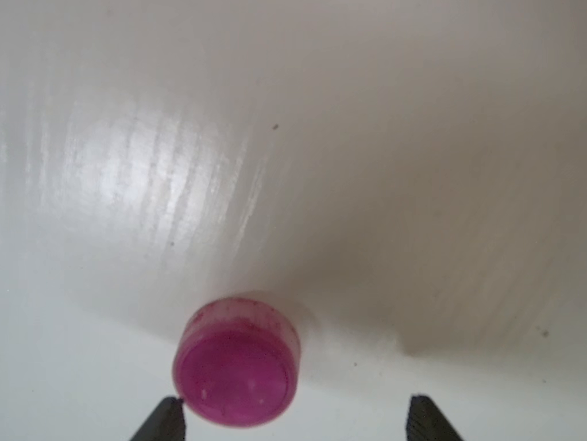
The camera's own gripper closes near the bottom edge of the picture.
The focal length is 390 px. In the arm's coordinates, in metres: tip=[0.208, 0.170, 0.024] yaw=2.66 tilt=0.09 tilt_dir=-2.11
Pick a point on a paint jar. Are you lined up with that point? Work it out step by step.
Paint jar: pixel (236, 362)
Where the gripper would land: (290, 406)
Error right in the image ≈ -0.014 m
Error up in the image ≈ 0.013 m
Image right, in the arm's axes = (cos(yaw), sin(yaw)) = (cos(2.66), sin(2.66)) = (-0.886, 0.463)
Image up, in the arm's axes = (-sin(yaw), cos(yaw)) = (-0.463, -0.886)
Move = error right * image right + error up * image up = -0.014 * (-0.886, 0.463) + 0.013 * (-0.463, -0.886) = (0.006, -0.018) m
New position = tip + move = (0.208, 0.170) + (0.006, -0.018) = (0.214, 0.152) m
Length of the move = sqrt(0.006^2 + (-0.018)^2) = 0.019 m
Lined up (within 0.02 m)? 0.019 < 0.02, so yes
